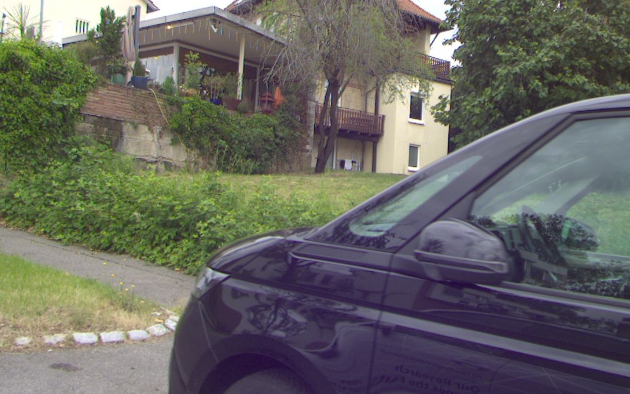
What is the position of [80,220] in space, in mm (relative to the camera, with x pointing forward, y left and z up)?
(9046, 3556, -339)

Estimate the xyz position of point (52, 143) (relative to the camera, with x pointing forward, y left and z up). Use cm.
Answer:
(1137, 501, 100)

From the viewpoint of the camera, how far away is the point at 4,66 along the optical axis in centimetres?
1074

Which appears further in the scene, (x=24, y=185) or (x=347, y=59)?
(x=347, y=59)

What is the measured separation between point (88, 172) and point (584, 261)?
355 inches

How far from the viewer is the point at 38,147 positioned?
36.7ft

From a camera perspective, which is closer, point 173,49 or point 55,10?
point 173,49

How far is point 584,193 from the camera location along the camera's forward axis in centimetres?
312

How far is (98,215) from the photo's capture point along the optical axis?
359 inches

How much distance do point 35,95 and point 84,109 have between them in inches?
51.7

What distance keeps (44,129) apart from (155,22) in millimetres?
6314

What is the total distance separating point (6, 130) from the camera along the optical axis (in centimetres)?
1078

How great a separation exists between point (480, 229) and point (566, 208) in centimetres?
160

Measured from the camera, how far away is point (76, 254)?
8.10 m

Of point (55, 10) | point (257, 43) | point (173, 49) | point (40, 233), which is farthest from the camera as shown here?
point (55, 10)

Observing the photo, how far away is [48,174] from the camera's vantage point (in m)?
11.3

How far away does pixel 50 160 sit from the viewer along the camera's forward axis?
1143cm

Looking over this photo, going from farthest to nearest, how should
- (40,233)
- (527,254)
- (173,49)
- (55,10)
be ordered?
(55,10), (173,49), (40,233), (527,254)

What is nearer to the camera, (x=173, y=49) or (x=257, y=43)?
(x=257, y=43)

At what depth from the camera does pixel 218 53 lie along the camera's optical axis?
61.3 ft

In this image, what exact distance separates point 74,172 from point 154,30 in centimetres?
797

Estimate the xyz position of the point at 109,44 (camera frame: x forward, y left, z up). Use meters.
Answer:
(12.34, 4.31, 3.11)

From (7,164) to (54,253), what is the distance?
372 centimetres
